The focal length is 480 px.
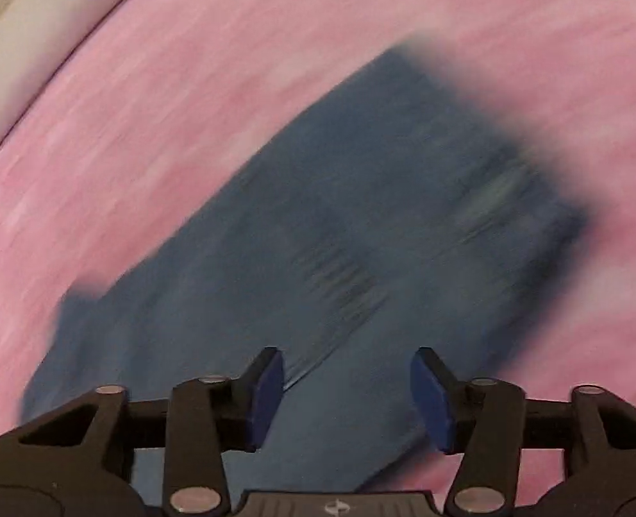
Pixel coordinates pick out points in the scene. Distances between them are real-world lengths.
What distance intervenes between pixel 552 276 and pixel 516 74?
0.495 feet

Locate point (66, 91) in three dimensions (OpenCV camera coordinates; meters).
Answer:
(-0.421, -0.274, 0.684)

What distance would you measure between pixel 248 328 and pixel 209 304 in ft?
0.127

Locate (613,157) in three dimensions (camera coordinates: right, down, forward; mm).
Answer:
(162, -55, 223)

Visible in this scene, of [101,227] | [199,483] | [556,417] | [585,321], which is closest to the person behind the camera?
[199,483]

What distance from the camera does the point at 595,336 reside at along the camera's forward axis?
19.8 centimetres

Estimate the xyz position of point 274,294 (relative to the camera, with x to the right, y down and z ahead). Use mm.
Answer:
(-24, 20, 265)

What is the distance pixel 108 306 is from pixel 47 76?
0.650 metres

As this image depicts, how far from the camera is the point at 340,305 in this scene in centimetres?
23.5

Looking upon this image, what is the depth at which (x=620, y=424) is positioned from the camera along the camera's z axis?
0.245ft

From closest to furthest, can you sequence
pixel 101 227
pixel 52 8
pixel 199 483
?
pixel 199 483, pixel 101 227, pixel 52 8

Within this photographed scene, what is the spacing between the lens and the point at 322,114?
266 millimetres

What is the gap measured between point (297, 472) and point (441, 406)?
0.154 metres

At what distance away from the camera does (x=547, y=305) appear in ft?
0.671

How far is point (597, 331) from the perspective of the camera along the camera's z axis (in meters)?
0.198

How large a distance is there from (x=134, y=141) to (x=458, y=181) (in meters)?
0.405

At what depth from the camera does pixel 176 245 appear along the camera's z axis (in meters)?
0.330

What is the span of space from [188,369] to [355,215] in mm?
146

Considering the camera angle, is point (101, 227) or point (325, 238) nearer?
point (325, 238)

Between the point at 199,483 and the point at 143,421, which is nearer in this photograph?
the point at 199,483

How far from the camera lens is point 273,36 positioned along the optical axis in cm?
44.4

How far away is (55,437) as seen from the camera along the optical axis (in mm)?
77

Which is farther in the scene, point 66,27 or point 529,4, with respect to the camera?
point 66,27
